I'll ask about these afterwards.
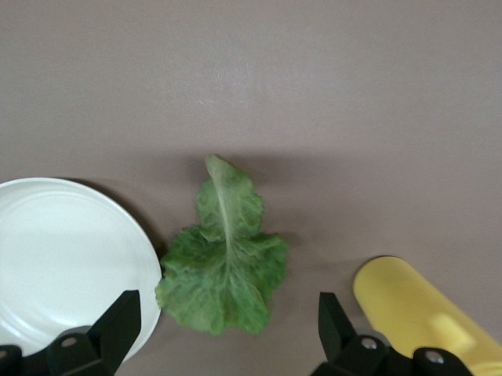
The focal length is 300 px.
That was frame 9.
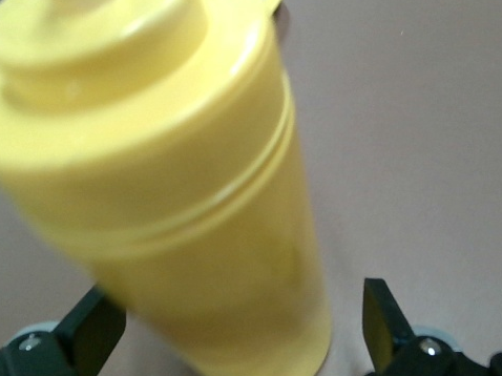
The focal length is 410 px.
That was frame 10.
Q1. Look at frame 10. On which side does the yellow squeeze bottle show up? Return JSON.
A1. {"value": "left"}

